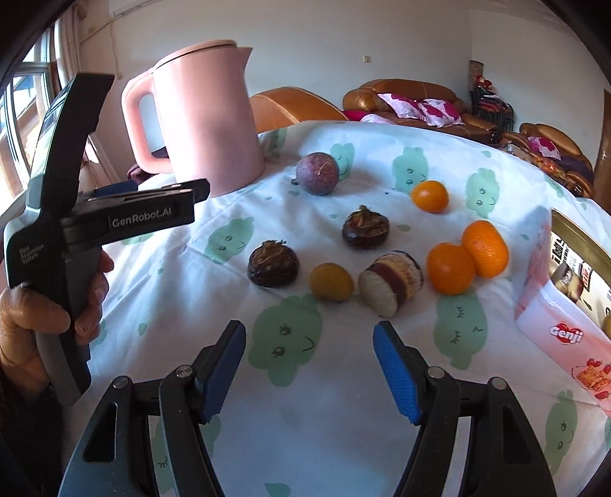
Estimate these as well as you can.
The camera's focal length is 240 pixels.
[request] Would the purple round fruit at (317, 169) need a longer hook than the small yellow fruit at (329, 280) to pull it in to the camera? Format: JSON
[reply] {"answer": "yes"}
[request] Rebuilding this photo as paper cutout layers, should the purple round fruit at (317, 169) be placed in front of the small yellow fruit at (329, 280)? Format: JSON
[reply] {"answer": "no"}
